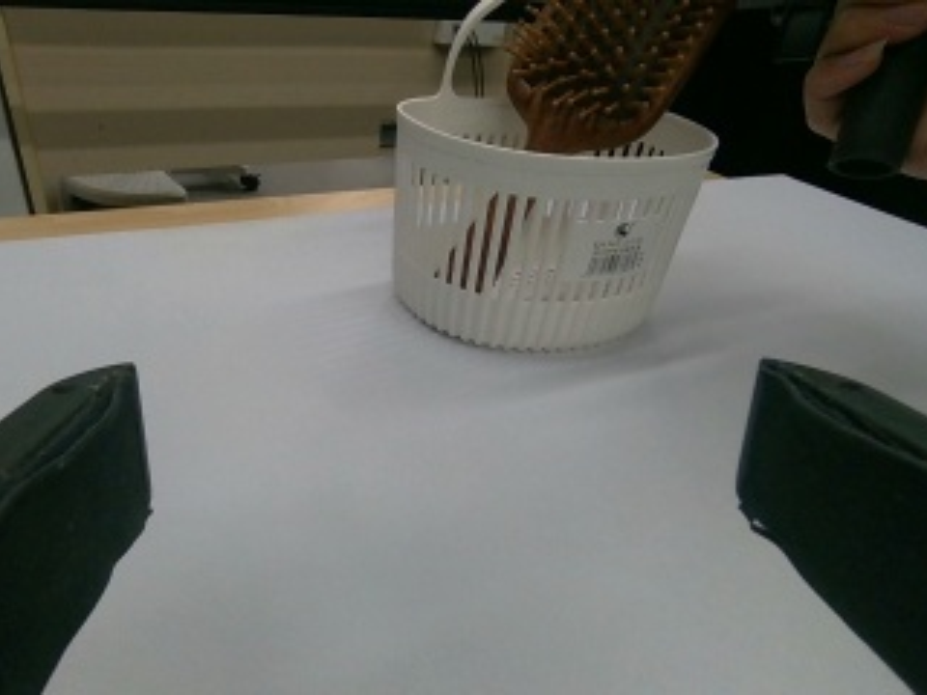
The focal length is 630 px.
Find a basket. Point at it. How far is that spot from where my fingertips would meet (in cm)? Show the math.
Where the fingertips would meet: at (430, 389), depth ≈ 11.4 cm
Basket: at (537, 236), depth ≈ 27.8 cm
Forward = object depth - fingertip depth = 27.8 - 11.4 = 16.4 cm
Right of the fingertips ≈ 6.1 cm
Down from the fingertips ≈ -5.7 cm
Total distance = √(forward² + right² + down²) = √(16.4² + 6.1² + (-5.7)²) = 18.4 cm
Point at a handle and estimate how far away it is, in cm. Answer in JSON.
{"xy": [884, 99], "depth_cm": 24.4}
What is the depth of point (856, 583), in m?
0.070
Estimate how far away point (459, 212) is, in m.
0.287
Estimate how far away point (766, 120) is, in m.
1.074
